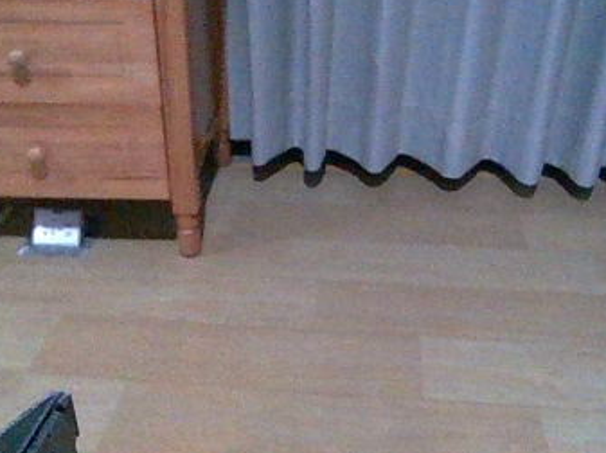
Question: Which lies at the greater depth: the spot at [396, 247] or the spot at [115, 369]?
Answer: The spot at [396, 247]

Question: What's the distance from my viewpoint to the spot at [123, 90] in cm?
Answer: 98.7 centimetres

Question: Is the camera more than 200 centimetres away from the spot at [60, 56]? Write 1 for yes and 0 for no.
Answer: 0

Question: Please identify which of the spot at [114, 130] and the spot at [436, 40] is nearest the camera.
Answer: The spot at [114, 130]

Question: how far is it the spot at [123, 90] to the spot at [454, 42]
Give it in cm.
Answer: 57.6 centimetres

